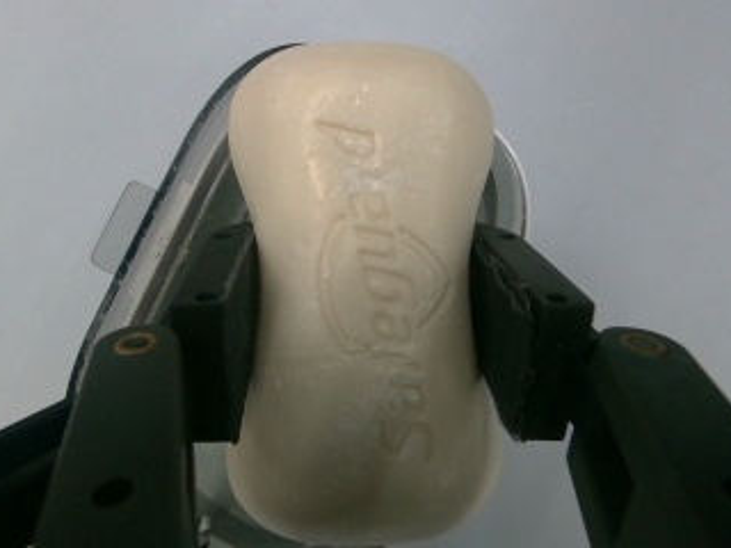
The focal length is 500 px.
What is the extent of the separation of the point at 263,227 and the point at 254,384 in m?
0.030

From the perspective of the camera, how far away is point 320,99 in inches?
3.57

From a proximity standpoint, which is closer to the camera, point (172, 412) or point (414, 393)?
point (172, 412)

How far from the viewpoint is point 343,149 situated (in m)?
0.090

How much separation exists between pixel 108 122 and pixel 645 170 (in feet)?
0.637

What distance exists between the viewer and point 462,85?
0.098 metres

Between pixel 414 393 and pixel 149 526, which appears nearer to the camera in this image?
pixel 149 526

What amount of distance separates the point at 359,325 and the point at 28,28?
18.8cm

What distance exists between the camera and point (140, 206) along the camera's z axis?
0.174 meters

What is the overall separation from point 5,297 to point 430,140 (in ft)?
0.538

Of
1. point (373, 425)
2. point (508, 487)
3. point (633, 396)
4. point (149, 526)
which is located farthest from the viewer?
point (508, 487)

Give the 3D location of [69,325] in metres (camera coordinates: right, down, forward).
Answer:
(-0.105, 0.018, 0.168)

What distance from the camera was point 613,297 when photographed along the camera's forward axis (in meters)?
0.175

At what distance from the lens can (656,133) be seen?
182 millimetres

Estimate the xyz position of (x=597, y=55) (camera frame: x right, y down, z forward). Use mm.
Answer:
(83, -79, 184)

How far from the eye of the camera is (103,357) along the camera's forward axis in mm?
68

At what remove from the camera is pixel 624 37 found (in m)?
0.185

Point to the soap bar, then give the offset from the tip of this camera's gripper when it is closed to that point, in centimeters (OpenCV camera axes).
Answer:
[364,284], offset (0.3, 0.6, -1.8)
